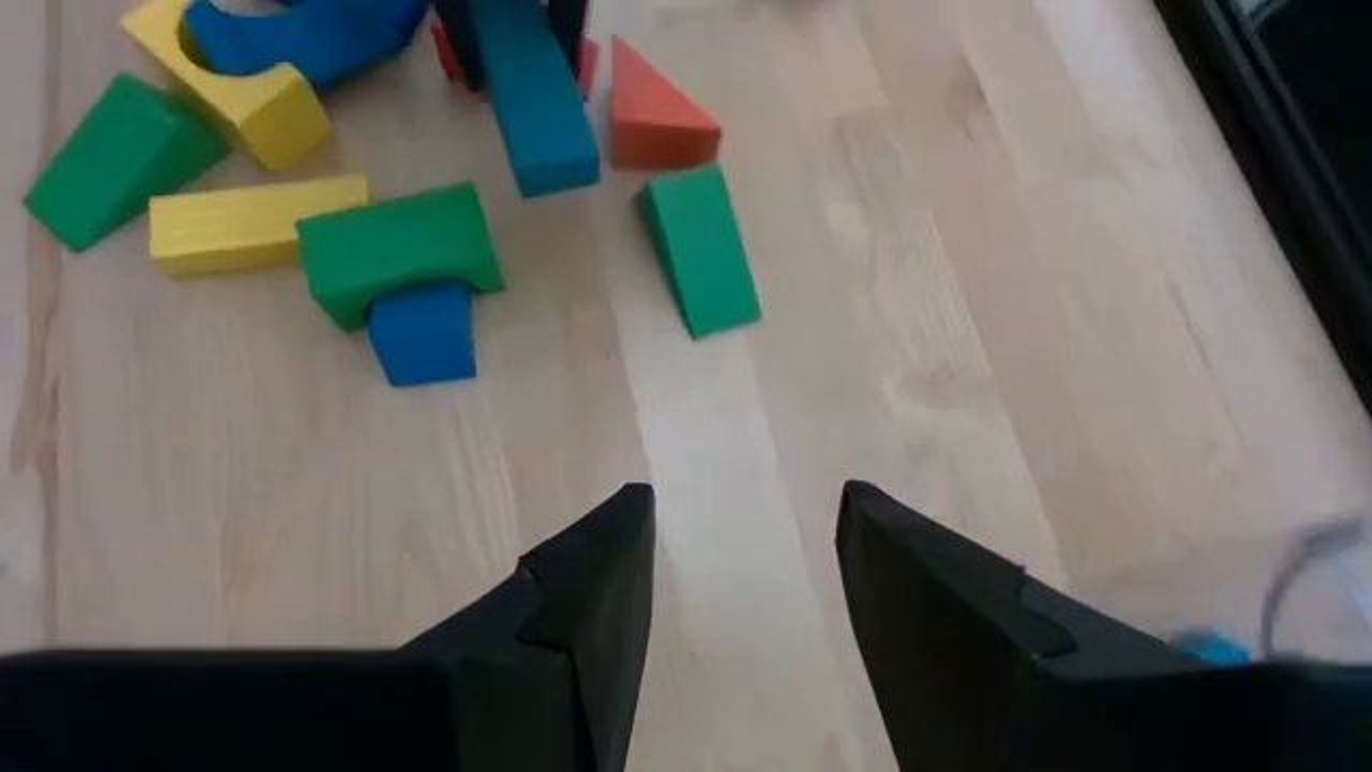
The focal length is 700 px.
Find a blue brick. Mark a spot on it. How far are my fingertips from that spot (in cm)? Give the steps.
Where the fingertips would meet: at (760, 507), depth ≈ 10.9 cm
Blue brick: at (421, 318), depth ≈ 22.8 cm
Forward = object depth - fingertip depth = 22.8 - 10.9 = 11.9 cm
Right of the fingertips ≈ -10.0 cm
Down from the fingertips ≈ -4.2 cm
Total distance = sqrt(forward^2 + right^2 + down^2) = sqrt(11.9^2 + (-10.0)^2 + (-4.2)^2) = 16.1 cm
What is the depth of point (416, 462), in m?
0.24
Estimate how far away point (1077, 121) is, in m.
0.32
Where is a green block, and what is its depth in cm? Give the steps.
Location: (140, 149)
Edge pixels: (64, 243), (179, 105)
Apparent size = sqrt((179 - 64)^2 + (243 - 105)^2) = 180 px
Physical size ≈ 6.3 cm
Depth = focal length * physical size / apparent size = 700 * 6.3 / 180 = 24.5 cm
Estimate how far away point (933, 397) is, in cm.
26.6
